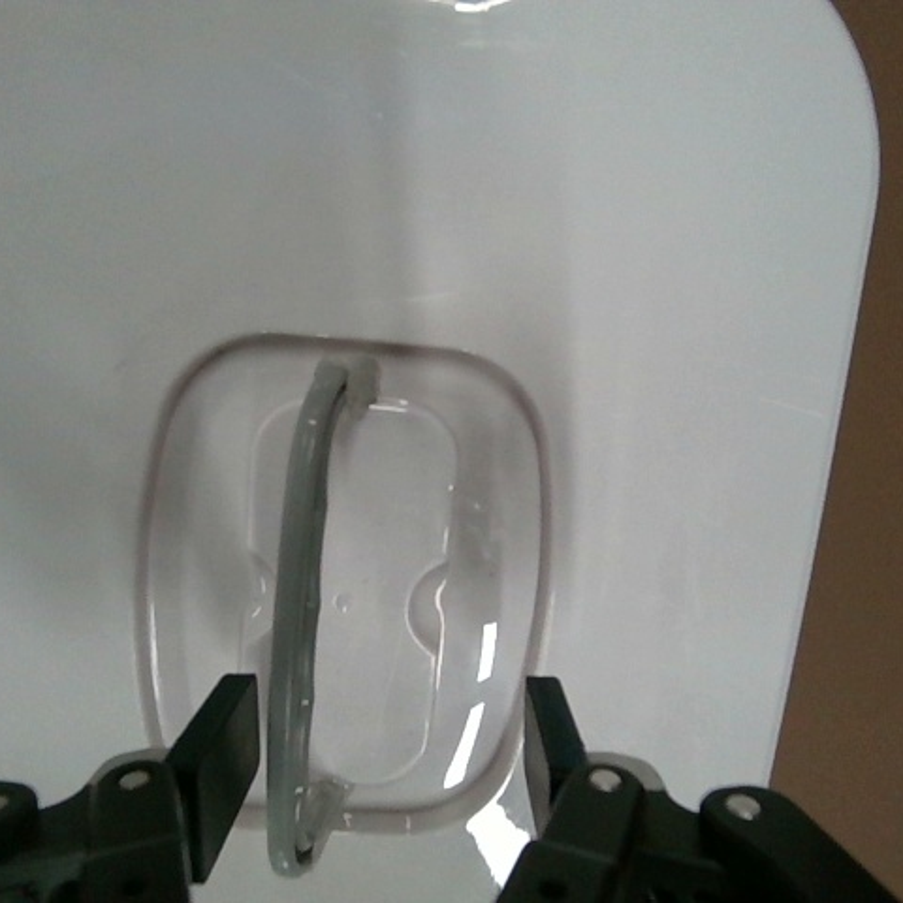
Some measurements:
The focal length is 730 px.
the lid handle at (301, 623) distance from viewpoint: 16.9 cm
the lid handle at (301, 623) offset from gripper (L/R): Left 2.0 cm
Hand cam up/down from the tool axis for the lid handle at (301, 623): Up
